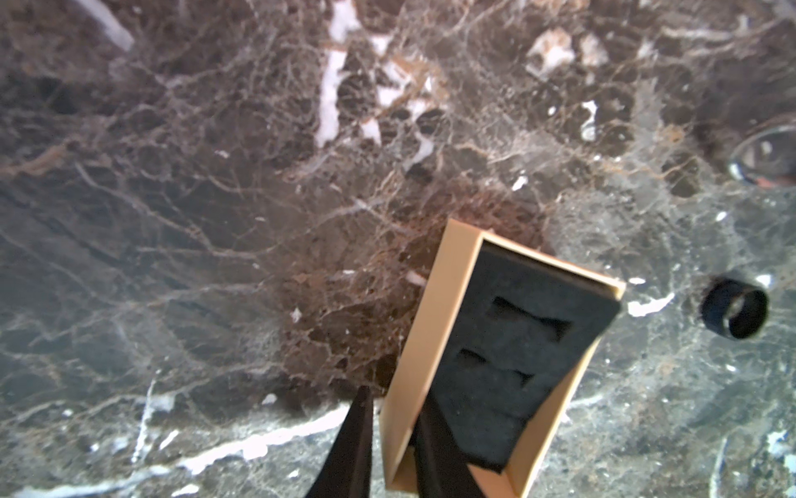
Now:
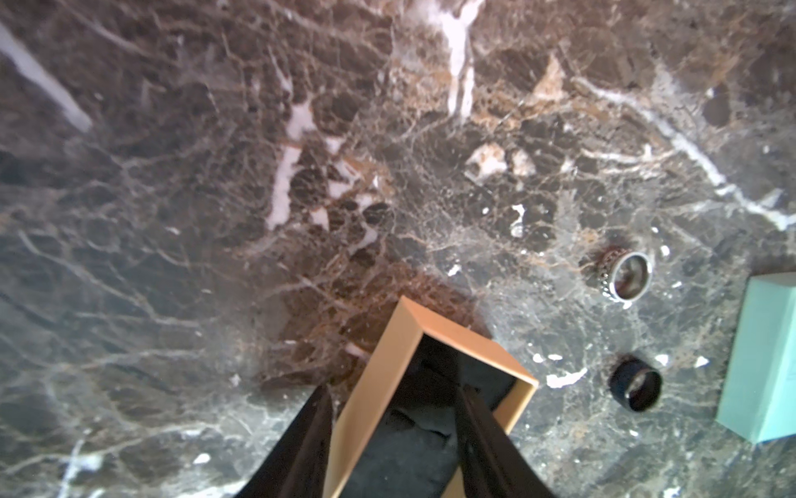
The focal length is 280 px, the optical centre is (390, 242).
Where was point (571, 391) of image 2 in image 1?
[656, 319]
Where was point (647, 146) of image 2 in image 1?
[742, 17]
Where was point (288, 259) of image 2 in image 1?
[340, 179]
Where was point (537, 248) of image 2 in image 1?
[613, 152]
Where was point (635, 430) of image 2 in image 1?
[733, 364]
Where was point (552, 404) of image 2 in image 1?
[634, 335]
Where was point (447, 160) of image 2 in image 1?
[506, 53]
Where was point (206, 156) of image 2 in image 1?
[249, 68]
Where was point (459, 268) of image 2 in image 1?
[525, 180]
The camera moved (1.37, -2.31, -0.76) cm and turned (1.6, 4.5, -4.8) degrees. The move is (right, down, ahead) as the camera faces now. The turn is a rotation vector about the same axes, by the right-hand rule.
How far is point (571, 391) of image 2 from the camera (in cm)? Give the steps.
In image 1: (656, 319)
Lens distortion: small, but non-square pixels can throw off triangulation
Estimated depth ~ 13.2 cm
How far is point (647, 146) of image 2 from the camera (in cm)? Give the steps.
In image 1: (742, 17)
Lens distortion: small, but non-square pixels can throw off triangulation
Estimated depth ~ 11.6 cm
